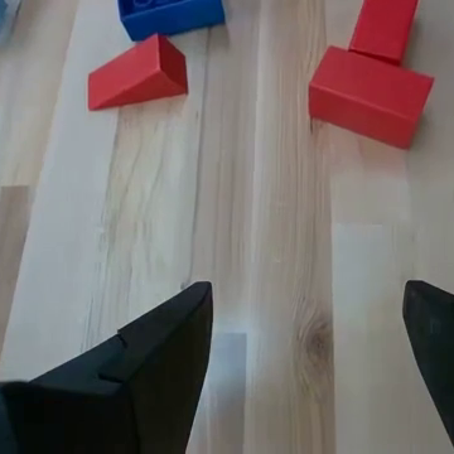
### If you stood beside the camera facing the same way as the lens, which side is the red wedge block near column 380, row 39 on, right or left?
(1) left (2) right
2

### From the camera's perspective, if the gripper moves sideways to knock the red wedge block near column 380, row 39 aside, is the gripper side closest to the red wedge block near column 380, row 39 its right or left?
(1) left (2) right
2

